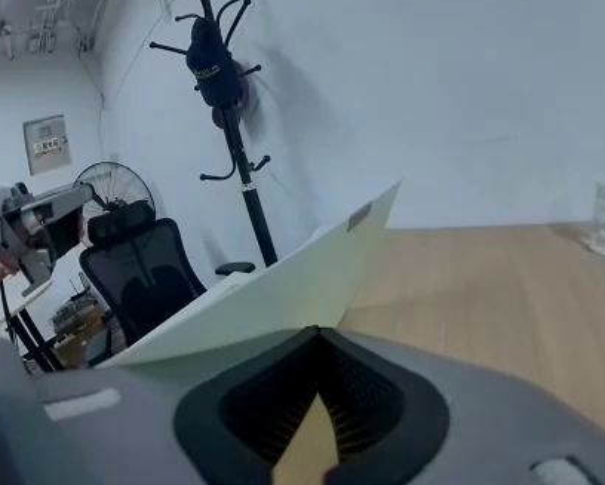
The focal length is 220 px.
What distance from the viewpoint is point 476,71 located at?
357 millimetres

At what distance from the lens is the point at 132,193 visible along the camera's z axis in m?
1.463

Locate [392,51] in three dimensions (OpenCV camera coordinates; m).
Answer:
(0.232, -0.504, 0.443)

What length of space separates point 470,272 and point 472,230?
7.71 inches

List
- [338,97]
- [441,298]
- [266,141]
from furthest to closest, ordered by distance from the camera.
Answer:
[266,141] > [338,97] > [441,298]

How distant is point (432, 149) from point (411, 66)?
0.755 ft

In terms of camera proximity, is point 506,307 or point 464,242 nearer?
point 506,307

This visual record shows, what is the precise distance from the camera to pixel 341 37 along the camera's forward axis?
1.614ft

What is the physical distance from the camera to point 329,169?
0.710 metres

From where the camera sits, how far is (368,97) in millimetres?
538

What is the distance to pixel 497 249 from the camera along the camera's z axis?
0.407 metres

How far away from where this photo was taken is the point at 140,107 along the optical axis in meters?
1.279

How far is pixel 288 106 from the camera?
0.689m

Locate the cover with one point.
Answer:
(276,285)

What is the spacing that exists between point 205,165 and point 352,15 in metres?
0.934

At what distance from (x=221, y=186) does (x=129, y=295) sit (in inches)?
26.55

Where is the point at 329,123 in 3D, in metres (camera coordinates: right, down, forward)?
(0.083, -0.371, 0.640)

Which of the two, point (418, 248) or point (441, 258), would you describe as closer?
point (441, 258)
